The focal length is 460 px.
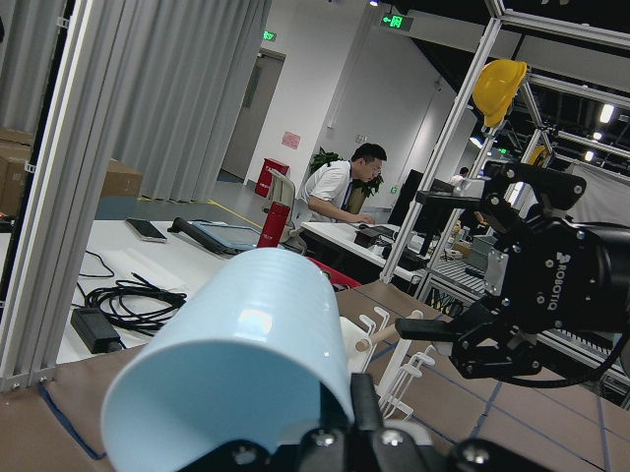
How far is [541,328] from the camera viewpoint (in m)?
0.304

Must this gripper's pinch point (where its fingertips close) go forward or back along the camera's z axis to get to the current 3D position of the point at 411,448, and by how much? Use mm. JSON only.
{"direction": "back", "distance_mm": 50}

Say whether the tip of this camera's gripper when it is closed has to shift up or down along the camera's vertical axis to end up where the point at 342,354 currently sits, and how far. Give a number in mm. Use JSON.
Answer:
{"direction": "up", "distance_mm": 23}

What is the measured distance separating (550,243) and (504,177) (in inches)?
2.23

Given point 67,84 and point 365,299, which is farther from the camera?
point 365,299

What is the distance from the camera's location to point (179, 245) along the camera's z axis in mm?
1413

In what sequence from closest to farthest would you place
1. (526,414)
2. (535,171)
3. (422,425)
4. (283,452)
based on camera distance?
1. (283,452)
2. (535,171)
3. (422,425)
4. (526,414)

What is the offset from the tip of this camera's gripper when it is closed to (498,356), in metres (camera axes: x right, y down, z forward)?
(0.113, 0.025, 0.156)

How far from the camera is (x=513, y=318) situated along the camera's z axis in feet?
1.019

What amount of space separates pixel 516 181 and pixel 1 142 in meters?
3.230

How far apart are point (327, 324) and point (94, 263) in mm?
1092

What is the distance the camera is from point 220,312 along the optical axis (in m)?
0.123

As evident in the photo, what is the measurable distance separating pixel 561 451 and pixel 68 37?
1.039m

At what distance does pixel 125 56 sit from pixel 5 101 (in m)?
3.346

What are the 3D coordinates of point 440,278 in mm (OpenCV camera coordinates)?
(556, 185, 2064)

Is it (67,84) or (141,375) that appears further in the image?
(67,84)

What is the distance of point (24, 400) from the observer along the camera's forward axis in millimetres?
523

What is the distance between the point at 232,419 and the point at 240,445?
55 mm

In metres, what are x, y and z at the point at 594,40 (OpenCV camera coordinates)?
(0.790, -0.564, 1.298)

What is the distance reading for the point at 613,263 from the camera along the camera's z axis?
28.7 centimetres

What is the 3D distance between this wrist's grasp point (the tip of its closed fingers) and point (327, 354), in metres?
0.047

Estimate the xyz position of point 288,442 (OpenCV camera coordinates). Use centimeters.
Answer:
(-0.8, 5.5, 12.3)

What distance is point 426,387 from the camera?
3.077ft

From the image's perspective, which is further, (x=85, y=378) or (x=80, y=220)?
(x=85, y=378)

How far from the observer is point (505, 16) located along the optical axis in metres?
1.358

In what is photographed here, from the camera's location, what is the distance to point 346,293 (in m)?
1.325

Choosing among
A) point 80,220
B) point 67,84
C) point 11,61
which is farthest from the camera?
point 11,61
